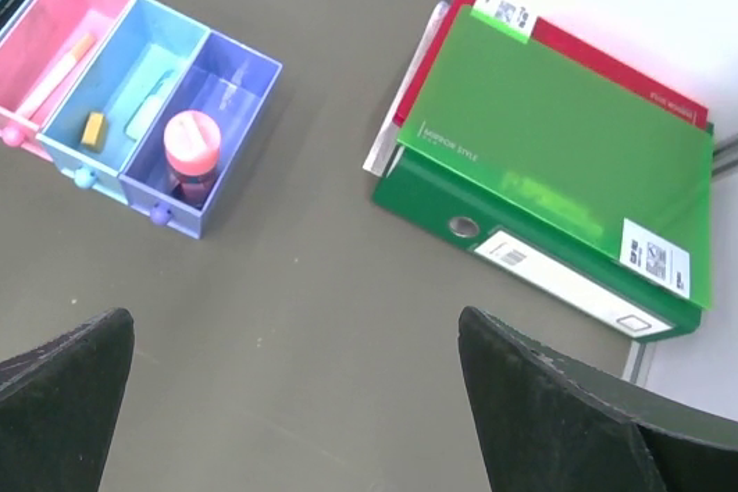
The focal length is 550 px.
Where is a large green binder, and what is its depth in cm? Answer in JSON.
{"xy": [559, 142], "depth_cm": 53.3}
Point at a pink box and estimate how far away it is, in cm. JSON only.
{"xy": [72, 0], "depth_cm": 53.5}
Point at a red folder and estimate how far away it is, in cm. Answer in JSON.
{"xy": [587, 52], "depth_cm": 60.9}
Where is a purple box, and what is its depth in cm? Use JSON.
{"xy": [241, 79], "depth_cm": 54.6}
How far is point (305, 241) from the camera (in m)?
0.537
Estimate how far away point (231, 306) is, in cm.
50.9
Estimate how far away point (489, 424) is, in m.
0.124
